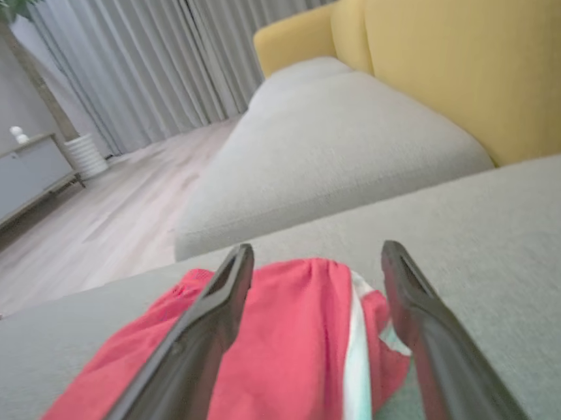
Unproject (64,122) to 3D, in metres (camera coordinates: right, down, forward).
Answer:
(-1.866, -0.754, 2.988)

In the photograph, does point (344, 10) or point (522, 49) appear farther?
point (344, 10)

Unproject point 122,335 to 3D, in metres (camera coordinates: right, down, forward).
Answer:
(-0.101, 0.081, 0.212)

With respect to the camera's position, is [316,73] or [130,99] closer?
[316,73]

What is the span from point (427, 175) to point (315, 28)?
2.27 m

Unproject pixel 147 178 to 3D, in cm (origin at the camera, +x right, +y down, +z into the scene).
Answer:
(-95.2, -22.6, 243.4)

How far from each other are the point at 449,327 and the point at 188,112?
379.9cm

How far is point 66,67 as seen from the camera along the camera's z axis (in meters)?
3.42

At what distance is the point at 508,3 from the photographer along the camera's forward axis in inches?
15.28

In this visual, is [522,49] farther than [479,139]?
No

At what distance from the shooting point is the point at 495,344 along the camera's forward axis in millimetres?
157

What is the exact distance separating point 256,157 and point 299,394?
1.858 feet

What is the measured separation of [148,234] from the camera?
150.6 cm

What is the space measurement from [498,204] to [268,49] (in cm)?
255.8

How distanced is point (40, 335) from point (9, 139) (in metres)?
3.07

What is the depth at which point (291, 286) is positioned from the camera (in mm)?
190

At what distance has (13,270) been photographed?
170.4cm

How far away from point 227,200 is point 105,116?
12.003 feet

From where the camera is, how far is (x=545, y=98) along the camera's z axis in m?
0.39

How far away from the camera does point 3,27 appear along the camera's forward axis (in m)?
2.69

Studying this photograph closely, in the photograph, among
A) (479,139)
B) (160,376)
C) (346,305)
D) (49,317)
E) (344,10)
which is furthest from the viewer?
(344,10)

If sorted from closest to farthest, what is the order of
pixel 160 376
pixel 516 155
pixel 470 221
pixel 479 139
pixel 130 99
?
pixel 160 376, pixel 470 221, pixel 516 155, pixel 479 139, pixel 130 99

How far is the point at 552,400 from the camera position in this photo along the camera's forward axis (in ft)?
0.41
